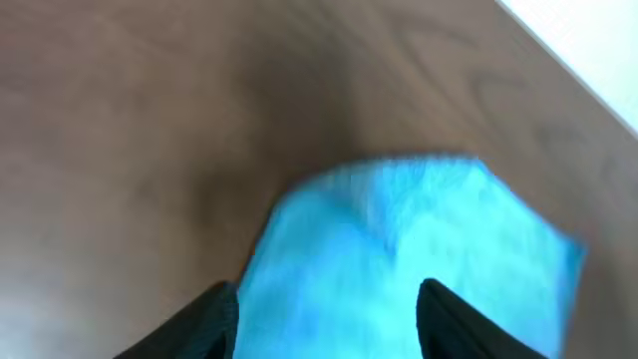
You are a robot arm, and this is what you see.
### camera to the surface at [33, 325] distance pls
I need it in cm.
Roughly 13 cm

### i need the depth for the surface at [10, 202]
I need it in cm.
Roughly 13 cm

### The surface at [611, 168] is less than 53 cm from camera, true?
Yep

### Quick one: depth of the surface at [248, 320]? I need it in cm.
Roughly 17 cm

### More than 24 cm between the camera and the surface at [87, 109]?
Nope

